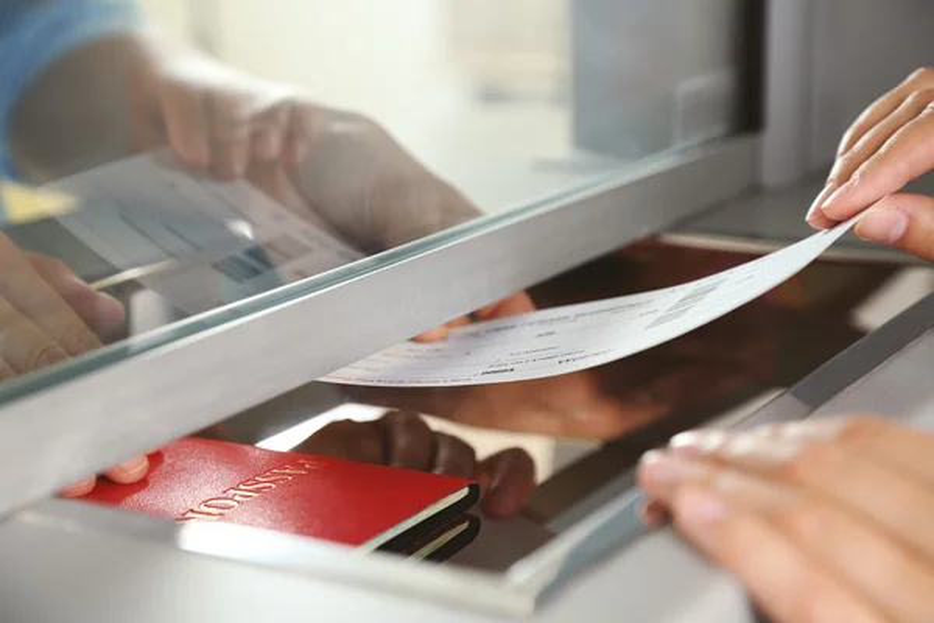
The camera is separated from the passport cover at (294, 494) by 18.1 inches.
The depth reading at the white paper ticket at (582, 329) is 21.2 inches.
